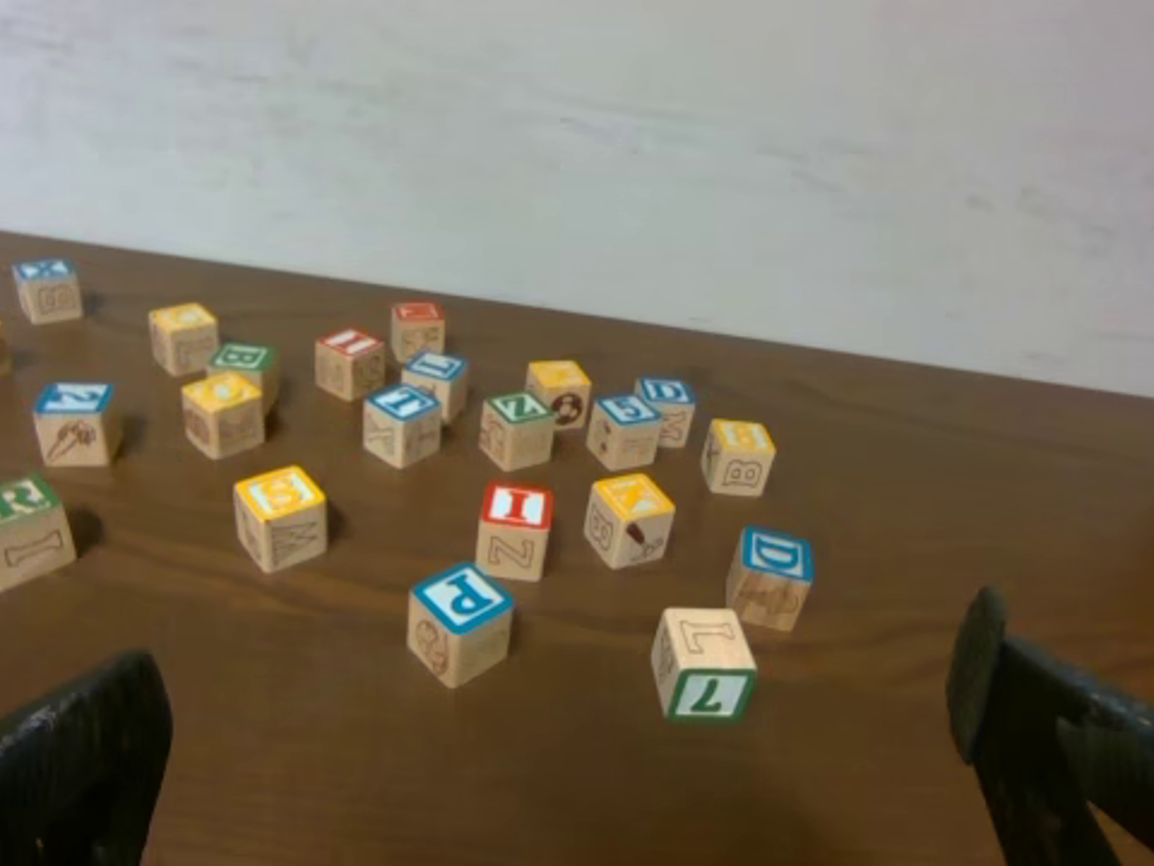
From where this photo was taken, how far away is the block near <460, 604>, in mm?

294 mm

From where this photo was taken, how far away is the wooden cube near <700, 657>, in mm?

286 mm

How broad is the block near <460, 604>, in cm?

4.2 cm

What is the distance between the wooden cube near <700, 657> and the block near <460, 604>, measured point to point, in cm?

9.1 cm

